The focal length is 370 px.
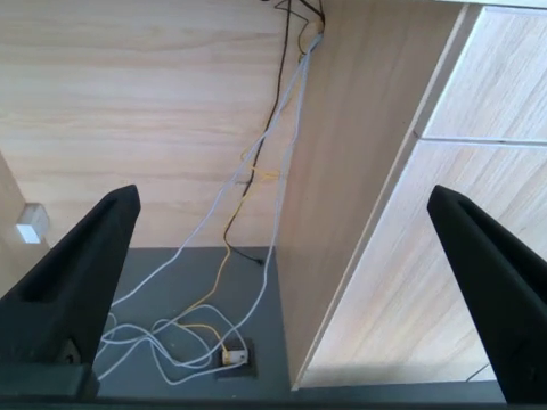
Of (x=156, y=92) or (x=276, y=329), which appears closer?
(x=156, y=92)

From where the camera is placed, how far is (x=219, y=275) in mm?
1183

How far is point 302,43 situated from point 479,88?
1.696 feet

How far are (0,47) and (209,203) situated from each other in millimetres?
592

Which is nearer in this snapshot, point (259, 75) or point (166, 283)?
point (259, 75)

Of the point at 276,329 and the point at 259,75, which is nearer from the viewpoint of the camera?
the point at 259,75

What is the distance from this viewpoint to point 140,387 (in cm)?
97.8

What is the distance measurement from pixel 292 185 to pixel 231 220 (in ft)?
0.852

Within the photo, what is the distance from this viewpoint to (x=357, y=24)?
586mm

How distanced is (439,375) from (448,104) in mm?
758

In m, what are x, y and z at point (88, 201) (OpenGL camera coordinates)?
(-0.520, 0.009, -1.076)

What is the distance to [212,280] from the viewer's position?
116.8 cm

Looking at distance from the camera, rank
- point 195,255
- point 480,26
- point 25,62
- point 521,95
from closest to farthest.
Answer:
point 480,26 → point 521,95 → point 25,62 → point 195,255

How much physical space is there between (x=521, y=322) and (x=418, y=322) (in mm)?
667

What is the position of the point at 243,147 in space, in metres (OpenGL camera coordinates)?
(-0.076, 0.142, -0.987)

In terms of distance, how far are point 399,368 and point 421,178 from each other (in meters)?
0.586

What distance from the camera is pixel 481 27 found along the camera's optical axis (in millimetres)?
320

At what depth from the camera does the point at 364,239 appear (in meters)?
0.531

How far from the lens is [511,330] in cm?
9.2

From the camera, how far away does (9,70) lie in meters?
0.807

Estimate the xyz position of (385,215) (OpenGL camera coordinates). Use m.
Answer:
(0.137, -0.015, -0.478)

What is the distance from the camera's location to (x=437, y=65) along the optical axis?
0.358m

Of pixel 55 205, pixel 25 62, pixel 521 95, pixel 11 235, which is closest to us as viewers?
pixel 521 95
